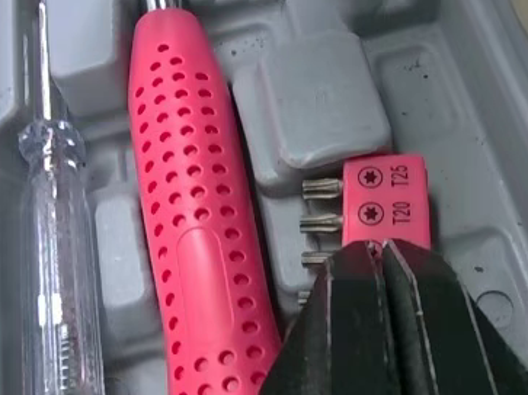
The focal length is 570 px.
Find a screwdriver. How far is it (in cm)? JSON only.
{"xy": [200, 225], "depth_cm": 10.8}
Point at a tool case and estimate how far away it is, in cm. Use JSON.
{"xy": [403, 13], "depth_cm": 13.7}
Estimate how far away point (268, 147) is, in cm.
11.9
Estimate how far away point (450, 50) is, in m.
0.134
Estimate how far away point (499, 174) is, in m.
0.121
